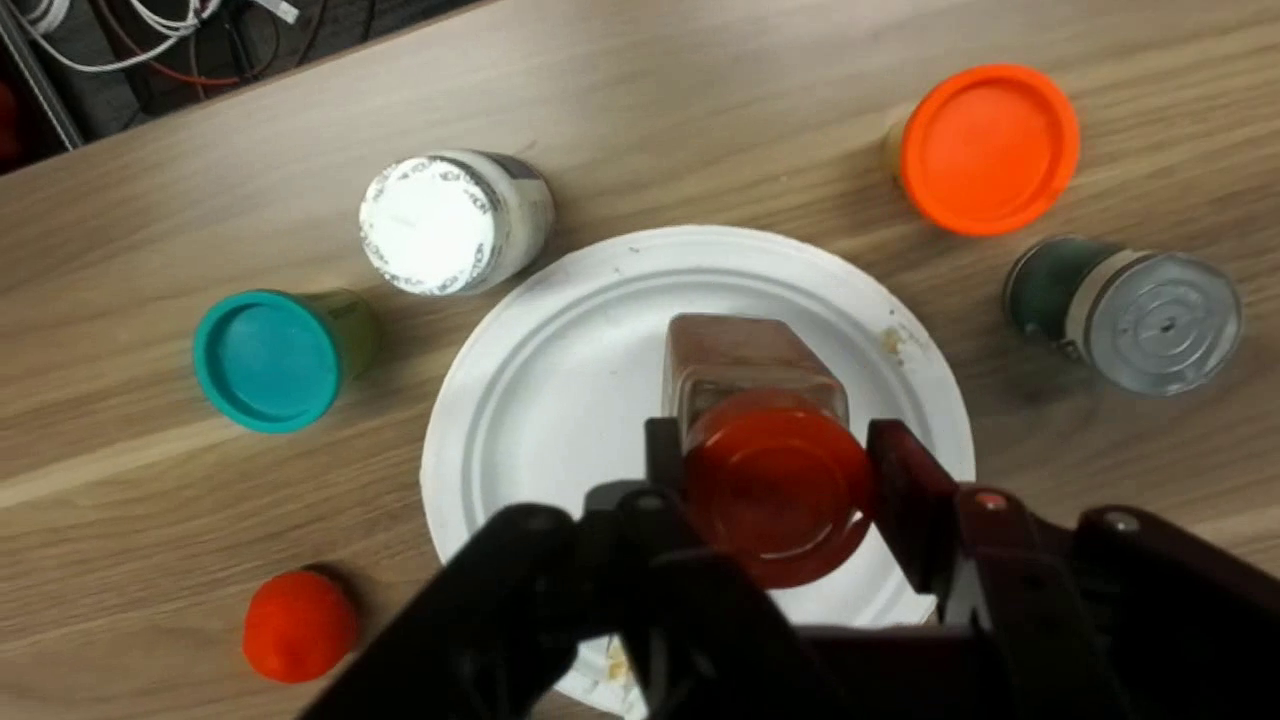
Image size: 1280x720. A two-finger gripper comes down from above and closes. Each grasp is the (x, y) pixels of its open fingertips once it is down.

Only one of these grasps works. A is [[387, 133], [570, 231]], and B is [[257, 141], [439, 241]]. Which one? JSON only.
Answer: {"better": "A", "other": "finger_hits_object"}

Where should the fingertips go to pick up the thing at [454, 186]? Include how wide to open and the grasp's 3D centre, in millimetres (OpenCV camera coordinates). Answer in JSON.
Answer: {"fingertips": [[442, 118], [487, 313]], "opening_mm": 63, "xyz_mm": [-58, -47, 236]}

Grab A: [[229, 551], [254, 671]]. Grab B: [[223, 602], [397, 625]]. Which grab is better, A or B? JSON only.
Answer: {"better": "B", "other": "slips"}

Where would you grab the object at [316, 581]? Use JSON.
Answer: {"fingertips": [[247, 563], [369, 654]]}

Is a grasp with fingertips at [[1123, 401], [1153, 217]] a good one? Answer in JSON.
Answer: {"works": true}

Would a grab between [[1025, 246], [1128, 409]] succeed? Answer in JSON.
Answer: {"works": true}

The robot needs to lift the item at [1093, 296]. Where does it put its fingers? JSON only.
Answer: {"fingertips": [[1068, 397], [1155, 216]]}

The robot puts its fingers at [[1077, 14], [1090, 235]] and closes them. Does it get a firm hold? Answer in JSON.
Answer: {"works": false, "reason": "slips"}

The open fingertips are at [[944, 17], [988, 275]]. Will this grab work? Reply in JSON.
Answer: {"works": true}

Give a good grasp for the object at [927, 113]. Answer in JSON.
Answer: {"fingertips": [[952, 258], [957, 42]]}

